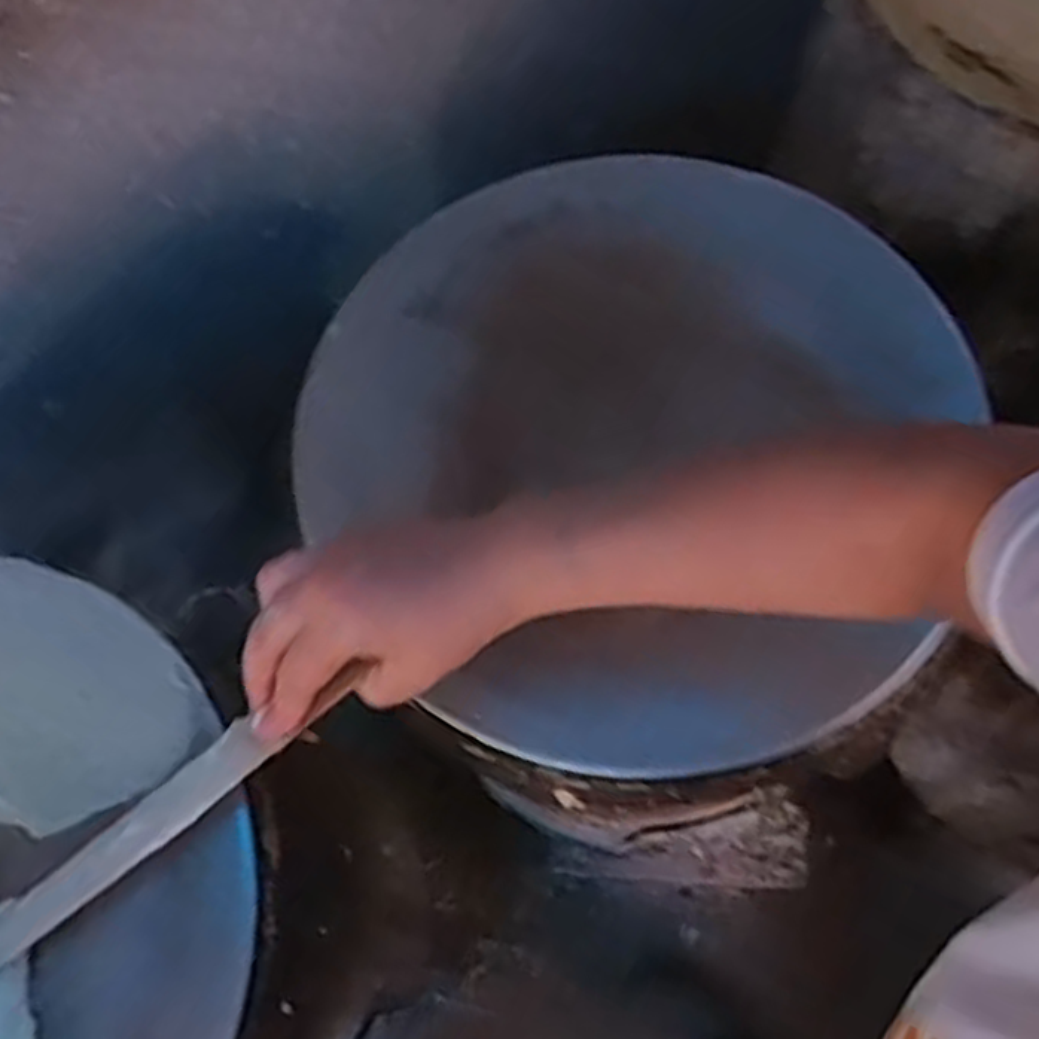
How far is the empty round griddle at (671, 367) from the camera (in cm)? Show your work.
Endpoints: (294, 415), (991, 415)
Physical span ≈ 38.8 cm
Span in pixels = 991 − 294 = 697 px
Focal length ≈ 1040 px
Distance = focal length × physical span / span in pixels = 1040 × 38.8 / 697 = 57.9 cm
